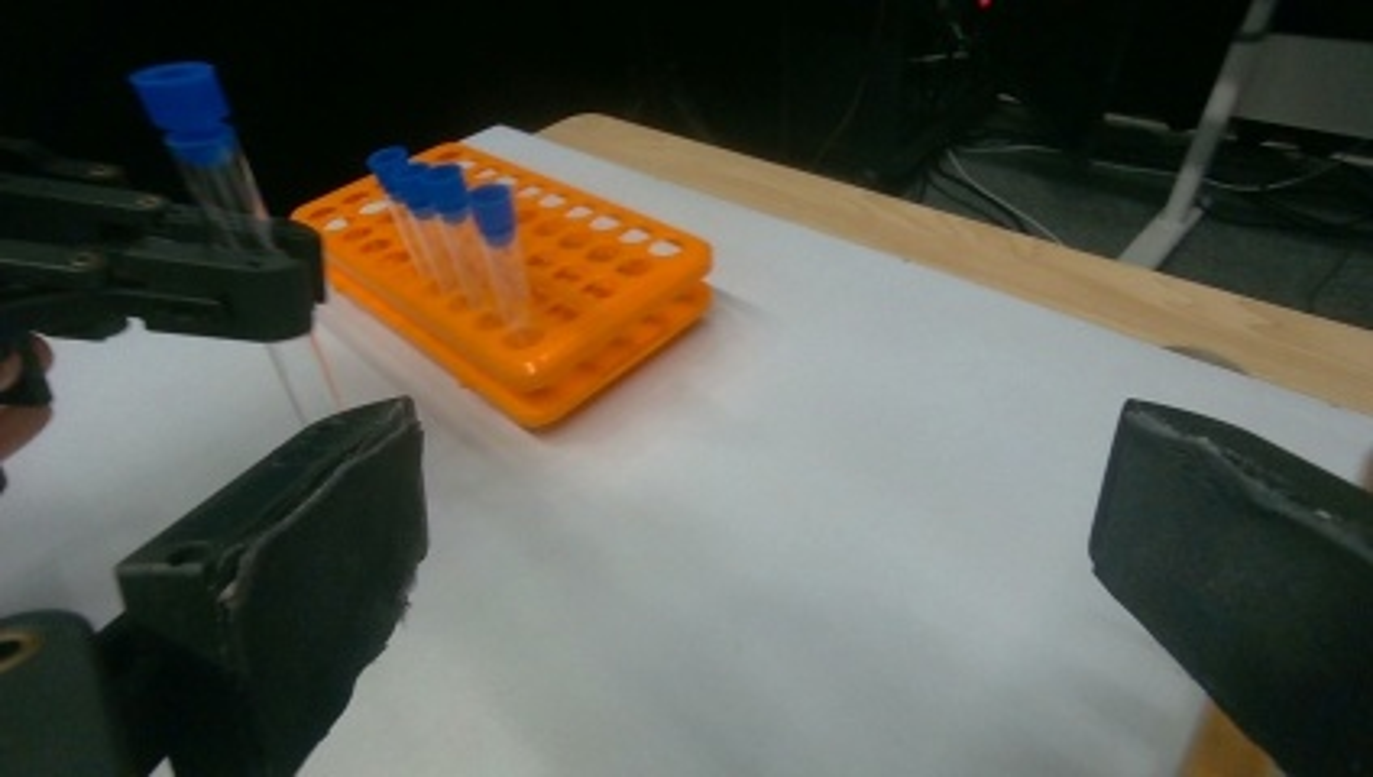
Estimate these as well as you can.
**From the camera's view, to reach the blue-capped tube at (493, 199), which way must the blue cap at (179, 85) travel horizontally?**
right

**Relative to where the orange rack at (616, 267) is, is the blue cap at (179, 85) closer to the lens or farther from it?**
closer

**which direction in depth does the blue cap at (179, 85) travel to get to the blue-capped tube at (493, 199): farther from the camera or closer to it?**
farther

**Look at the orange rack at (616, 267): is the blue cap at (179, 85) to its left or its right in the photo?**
left

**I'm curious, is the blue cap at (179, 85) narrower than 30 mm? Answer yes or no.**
yes

